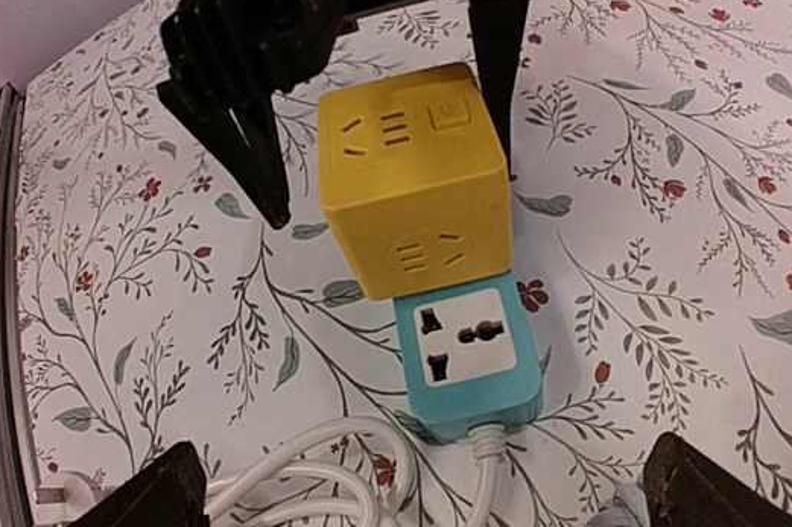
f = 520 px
1. Take the yellow cube adapter located at (414, 189) as the reference point: in the frame, is the teal power strip located at (472, 369) up or down from it?
A) up
B) down
B) down
2. Would a 7 cm gap between the fingers be too small for the teal power strip located at (472, 369)?
A) Yes
B) No
B) No
3. Check this for me: is the yellow cube adapter located at (414, 189) narrower than 9 cm?
A) Yes
B) No
A) Yes
